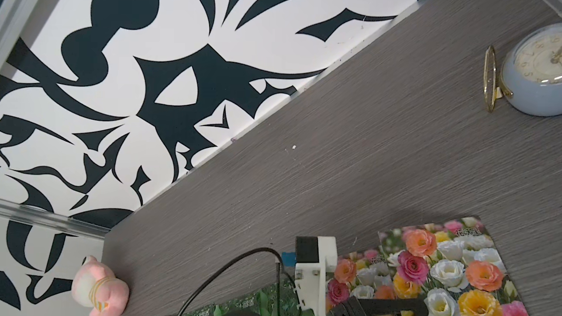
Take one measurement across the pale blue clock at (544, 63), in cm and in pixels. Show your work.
Physical size ≈ 8.9 cm
Opposite edges: (534, 31), (561, 114)
Size in the image = sqrt((561 - 534)^2 + (114 - 31)^2) = 87 px
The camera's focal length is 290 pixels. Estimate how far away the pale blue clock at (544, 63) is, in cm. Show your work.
Depth = focal length * physical size / size in the image = 290 * 8.9 / 87 = 29.7 cm
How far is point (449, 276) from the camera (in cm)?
33.6
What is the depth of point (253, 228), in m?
0.562
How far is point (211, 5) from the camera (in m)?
0.484
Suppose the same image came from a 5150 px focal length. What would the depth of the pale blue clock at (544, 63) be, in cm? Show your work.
Depth = focal length * physical size / size in the image = 5150 * 8.9 / 87 = 526.8 cm
